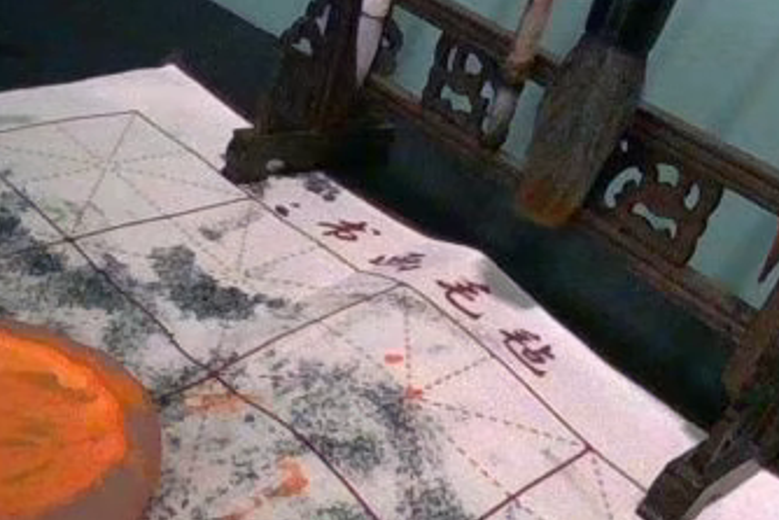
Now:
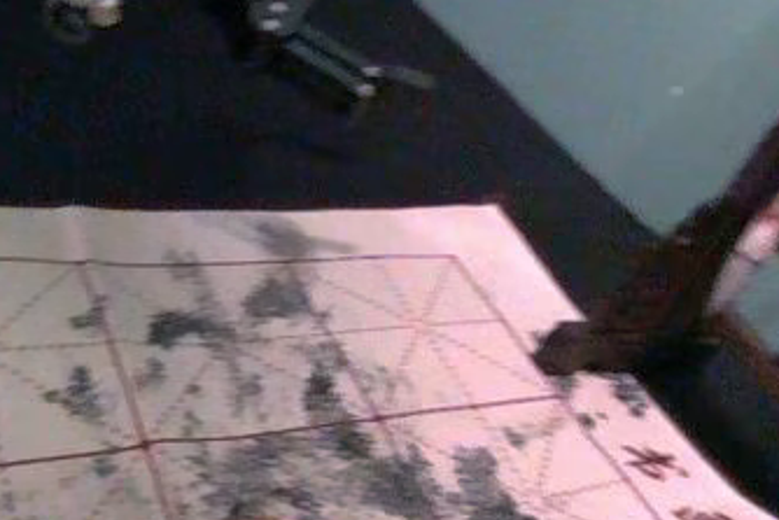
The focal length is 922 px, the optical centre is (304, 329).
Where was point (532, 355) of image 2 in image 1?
[222, 171]
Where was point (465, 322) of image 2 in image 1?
[152, 157]
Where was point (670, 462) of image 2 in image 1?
[363, 227]
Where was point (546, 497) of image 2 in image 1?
[246, 271]
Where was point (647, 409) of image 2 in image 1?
[338, 193]
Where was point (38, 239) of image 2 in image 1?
out of view
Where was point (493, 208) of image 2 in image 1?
[172, 67]
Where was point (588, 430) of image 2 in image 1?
[283, 217]
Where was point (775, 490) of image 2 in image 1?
[462, 230]
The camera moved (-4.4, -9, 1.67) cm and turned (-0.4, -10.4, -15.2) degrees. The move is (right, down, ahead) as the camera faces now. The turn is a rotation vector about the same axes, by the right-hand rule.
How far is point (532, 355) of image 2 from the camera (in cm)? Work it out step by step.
In image 1: (222, 171)
Lens distortion: small
Without the rotation = (222, 171) rotated by (0.4, 10.4, 15.2) degrees = (433, 170)
Shift in y = 170 - 355 = -185 px
Pixels from centre = 170 - 329 = -159 px
Depth = (focal length * move down - pixels from centre * move ahead) / shift = (922 * (-9) - (-159) * 1.67) / (-185) = (-8298 - (-265.53)) / (-185) = -8032.47 / (-185) = 43.4 cm
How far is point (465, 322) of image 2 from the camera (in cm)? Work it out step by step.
In image 1: (152, 157)
Lens distortion: small
Without the rotation = (152, 157) rotated by (0.4, 10.4, 15.2) degrees = (369, 140)
Shift in y = 140 - 322 = -182 px
Pixels from centre = 140 - 329 = -189 px
Depth = (focal length * move down - pixels from centre * move ahead) / shift = (922 * (-9) - (-189) * 1.67) / (-182) = (-8298 - (-315.63)) / (-182) = -7982.37 / (-182) = 43.9 cm
